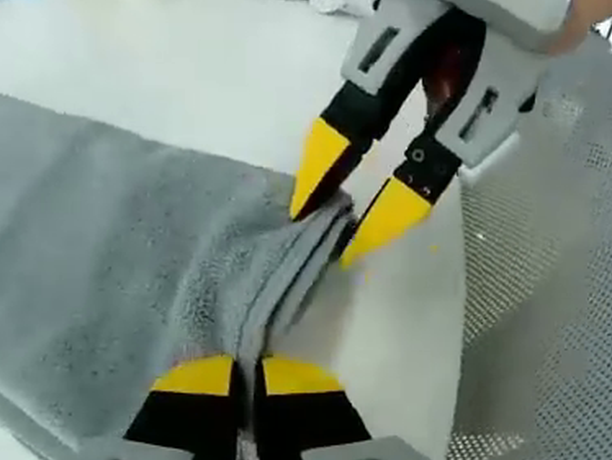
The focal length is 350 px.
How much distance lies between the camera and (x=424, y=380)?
166 mm

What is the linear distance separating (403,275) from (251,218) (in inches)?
3.82

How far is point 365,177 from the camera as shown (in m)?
0.25

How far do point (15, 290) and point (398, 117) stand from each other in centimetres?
32.5

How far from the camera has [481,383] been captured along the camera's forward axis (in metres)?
0.17

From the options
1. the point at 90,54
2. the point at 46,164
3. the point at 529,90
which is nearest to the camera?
the point at 529,90

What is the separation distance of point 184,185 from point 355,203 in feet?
0.36

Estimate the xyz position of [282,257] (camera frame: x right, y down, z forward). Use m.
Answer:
(-0.010, 0.012, 0.144)

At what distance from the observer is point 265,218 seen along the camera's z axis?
0.18 m

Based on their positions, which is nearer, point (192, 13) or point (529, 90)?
point (529, 90)

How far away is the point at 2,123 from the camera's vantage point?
19.1 cm

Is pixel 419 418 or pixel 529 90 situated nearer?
pixel 529 90

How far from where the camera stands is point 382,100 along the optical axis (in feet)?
0.48

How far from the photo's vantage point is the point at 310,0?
1.498 ft

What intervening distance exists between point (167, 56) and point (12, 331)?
0.30 meters

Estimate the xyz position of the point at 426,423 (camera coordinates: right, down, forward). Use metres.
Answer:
(0.064, 0.100, 0.152)

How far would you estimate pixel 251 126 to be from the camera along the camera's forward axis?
25.6 centimetres

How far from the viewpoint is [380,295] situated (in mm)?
192

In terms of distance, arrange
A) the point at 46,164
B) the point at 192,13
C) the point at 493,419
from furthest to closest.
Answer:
the point at 192,13 → the point at 46,164 → the point at 493,419

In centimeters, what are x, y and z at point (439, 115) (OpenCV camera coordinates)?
(5.9, -4.8, 13.7)

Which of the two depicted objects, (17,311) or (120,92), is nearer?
(17,311)

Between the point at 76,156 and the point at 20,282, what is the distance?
0.309ft

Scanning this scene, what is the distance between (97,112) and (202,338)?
22.1cm
